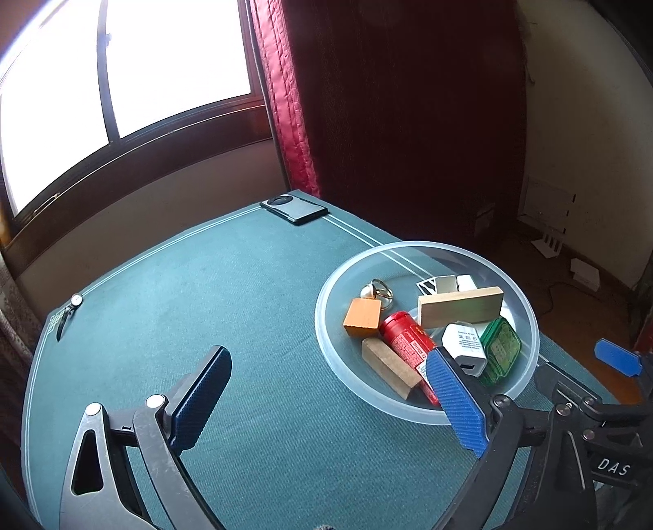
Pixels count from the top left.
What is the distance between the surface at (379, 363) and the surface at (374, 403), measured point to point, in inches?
Estimated: 1.6 inches.
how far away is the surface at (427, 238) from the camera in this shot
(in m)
Maybe 0.825 meters.
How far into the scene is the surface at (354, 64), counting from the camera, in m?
Roughly 0.411 meters.
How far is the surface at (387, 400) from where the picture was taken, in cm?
The camera is 15.5 centimeters from the surface at (387, 400).
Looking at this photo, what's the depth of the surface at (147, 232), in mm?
About 569 millimeters from the camera.
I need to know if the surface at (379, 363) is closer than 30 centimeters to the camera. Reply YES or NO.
YES.
